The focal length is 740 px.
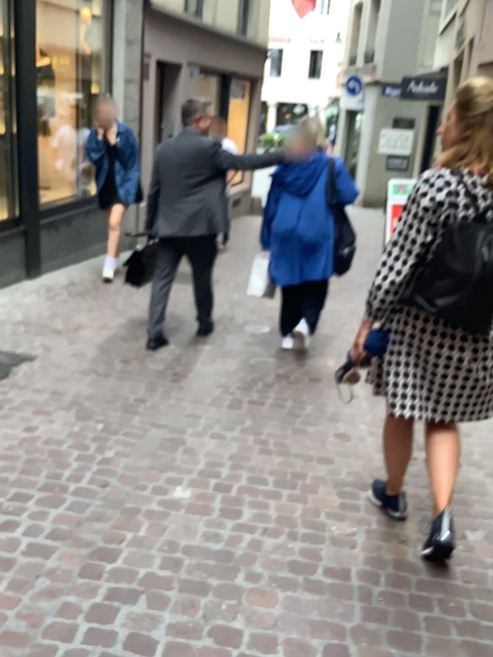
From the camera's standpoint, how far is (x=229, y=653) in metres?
2.08

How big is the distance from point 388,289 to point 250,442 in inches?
55.4

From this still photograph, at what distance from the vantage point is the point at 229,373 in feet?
15.6

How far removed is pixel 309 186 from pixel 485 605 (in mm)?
3067

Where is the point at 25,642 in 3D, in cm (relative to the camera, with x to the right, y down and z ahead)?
(-62, 88, 204)

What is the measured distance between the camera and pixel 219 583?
2.42 metres

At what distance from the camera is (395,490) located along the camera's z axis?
2.97 meters

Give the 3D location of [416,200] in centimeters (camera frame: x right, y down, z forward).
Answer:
(55, -41, 244)

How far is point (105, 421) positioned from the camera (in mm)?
3742

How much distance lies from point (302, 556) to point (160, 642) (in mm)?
720

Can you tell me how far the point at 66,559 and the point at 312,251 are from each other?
2.99m

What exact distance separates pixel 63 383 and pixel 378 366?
2185mm

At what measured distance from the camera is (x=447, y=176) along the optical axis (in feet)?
8.06

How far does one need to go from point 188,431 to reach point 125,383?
793 mm

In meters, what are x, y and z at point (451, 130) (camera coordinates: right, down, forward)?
(0.66, -0.64, 2.45)

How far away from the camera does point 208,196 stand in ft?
16.4

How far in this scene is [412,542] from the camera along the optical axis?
9.37 feet

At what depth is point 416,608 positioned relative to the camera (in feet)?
7.93
